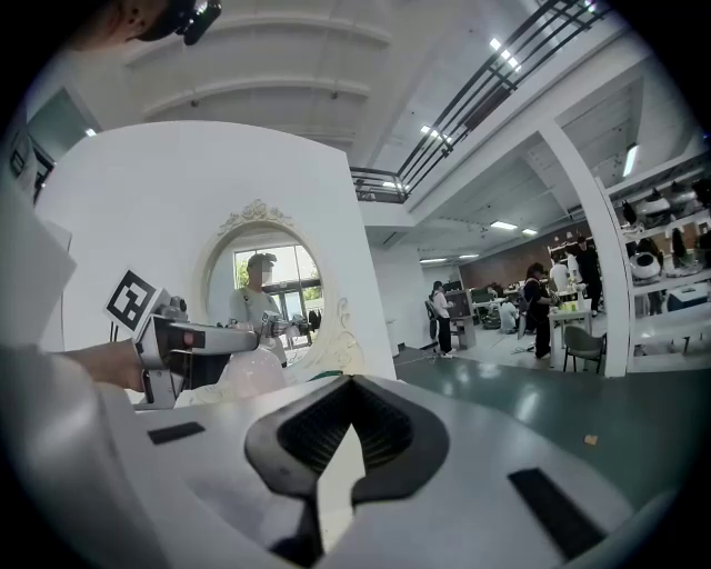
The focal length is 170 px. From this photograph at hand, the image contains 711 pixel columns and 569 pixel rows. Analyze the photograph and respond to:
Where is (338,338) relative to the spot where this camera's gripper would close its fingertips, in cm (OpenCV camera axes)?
(-6.0, 12.7, 49.7)

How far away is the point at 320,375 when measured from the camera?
0.489 meters

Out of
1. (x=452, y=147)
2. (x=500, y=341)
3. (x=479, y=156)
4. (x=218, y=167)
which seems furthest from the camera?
(x=500, y=341)

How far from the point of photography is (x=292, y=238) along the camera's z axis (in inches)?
24.44

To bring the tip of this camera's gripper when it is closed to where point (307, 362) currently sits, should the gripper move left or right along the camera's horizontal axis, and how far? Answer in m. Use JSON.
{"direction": "left", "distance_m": 0.168}

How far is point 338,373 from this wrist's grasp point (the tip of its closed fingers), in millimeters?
471

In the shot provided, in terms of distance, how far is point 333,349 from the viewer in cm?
59.0

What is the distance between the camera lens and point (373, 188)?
285.5 centimetres

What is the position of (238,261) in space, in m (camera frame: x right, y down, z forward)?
(-0.449, -0.107, 0.556)

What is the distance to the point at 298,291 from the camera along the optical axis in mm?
615

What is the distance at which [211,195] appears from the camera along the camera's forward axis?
1.758ft

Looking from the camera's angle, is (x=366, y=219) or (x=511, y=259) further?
(x=511, y=259)

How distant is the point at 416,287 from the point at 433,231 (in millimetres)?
1411

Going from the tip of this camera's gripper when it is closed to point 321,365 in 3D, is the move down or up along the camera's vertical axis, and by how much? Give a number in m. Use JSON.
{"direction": "down", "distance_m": 0.213}

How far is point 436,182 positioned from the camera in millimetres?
2000

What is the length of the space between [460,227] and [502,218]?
1299 millimetres

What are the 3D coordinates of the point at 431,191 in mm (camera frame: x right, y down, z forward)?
(1125, -1474, 2181)

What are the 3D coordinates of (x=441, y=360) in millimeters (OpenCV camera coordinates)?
(1483, 1234, 2616)

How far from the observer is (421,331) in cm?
388.5

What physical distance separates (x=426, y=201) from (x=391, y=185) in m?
1.060

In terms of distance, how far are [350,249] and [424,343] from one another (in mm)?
3871

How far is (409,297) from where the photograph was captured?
3951 mm

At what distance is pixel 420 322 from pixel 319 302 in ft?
12.443

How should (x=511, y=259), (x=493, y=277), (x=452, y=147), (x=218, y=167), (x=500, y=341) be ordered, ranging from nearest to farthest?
(x=218, y=167), (x=452, y=147), (x=500, y=341), (x=511, y=259), (x=493, y=277)

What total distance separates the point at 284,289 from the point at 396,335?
349.8cm

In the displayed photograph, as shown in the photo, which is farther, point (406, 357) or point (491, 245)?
point (491, 245)

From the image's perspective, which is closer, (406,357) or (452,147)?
(452,147)
